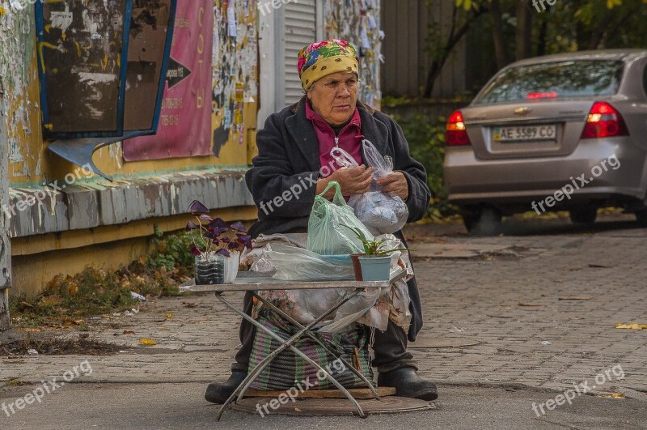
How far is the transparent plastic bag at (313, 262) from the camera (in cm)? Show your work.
Opposite edges: (265, 257), (354, 272)
Physical size ≈ 35.5 cm
Apparent size = sqrt((354 - 265)^2 + (272 - 257)^2) = 90 px
Focal length ≈ 2320 px
Depth = focal length * physical size / apparent size = 2320 * 35.5 / 90 = 915.1 cm
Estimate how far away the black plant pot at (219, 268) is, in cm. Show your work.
Opposite edges: (194, 267), (238, 267)
Physical size ≈ 17.4 cm
Apparent size = 238 - 194 = 44 px
Depth = focal length * physical size / apparent size = 2320 * 17.4 / 44 = 917.5 cm
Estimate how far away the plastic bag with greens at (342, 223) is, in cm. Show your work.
Opposite edges: (334, 180), (334, 255)
Physical size ≈ 29.9 cm
Apparent size = 255 - 180 = 75 px
Depth = focal length * physical size / apparent size = 2320 * 29.9 / 75 = 924.9 cm
